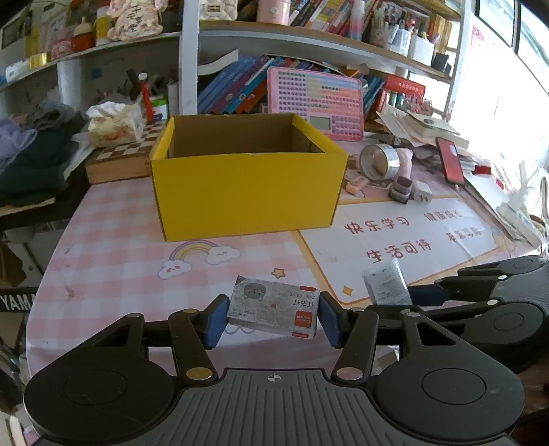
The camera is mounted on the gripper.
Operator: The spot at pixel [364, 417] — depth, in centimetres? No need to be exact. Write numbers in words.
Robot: Four centimetres.
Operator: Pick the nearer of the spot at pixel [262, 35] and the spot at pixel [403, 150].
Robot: The spot at pixel [403, 150].
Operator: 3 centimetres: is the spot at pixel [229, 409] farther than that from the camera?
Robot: Yes.
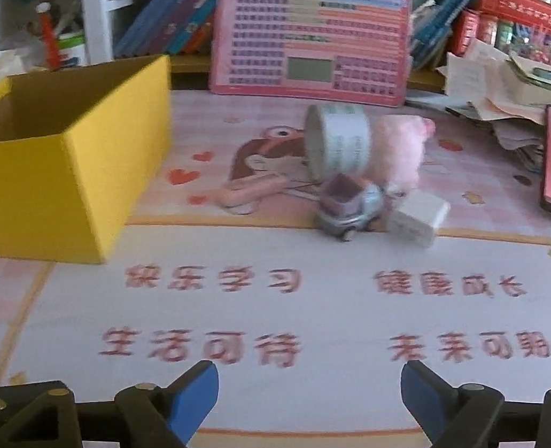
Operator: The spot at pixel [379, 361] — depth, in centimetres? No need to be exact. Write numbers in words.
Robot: Twenty-four centimetres.
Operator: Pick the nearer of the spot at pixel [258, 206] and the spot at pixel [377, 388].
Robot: The spot at pixel [377, 388].
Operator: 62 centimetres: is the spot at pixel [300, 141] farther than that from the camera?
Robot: No.
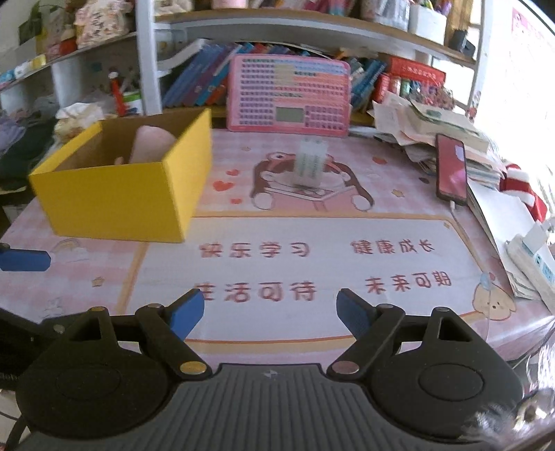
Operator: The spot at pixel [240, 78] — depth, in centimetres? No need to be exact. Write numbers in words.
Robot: Fifty-eight centimetres.
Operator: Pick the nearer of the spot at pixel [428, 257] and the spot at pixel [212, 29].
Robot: The spot at pixel [428, 257].
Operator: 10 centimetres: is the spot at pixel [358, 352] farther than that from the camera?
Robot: No.
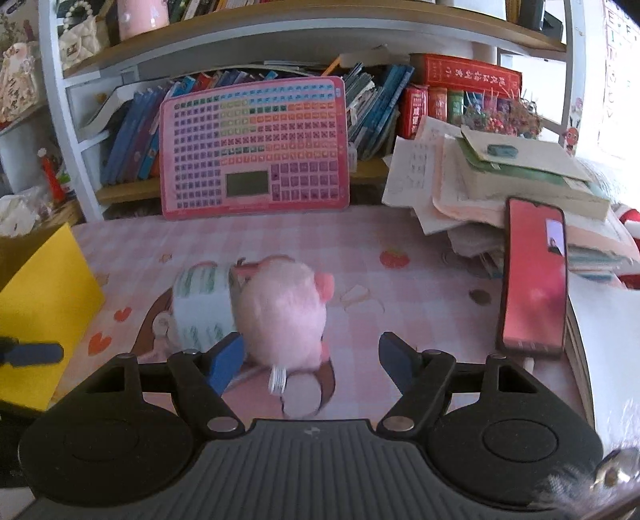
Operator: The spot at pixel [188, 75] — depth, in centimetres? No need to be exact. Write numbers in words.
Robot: Forty-three centimetres.
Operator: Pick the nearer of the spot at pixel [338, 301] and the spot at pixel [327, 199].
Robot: The spot at pixel [338, 301].
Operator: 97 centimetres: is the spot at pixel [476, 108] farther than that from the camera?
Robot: No.
